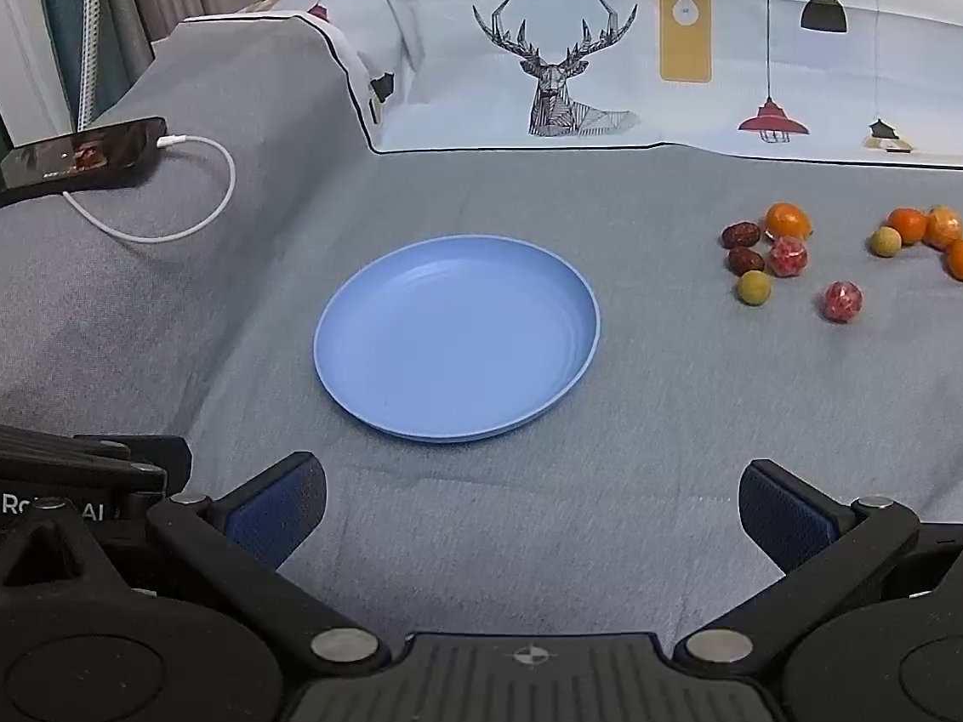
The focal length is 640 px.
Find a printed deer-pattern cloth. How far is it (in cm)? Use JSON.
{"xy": [710, 57], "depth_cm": 68.9}
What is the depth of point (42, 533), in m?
0.068
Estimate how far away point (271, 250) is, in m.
0.516
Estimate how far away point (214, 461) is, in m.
0.393
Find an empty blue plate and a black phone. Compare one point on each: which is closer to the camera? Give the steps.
Empty blue plate: at (457, 338), depth ≈ 46.0 cm
Black phone: at (85, 156), depth ≈ 37.7 cm
Compare the depths: 37.7 < 46.0
Answer: black phone
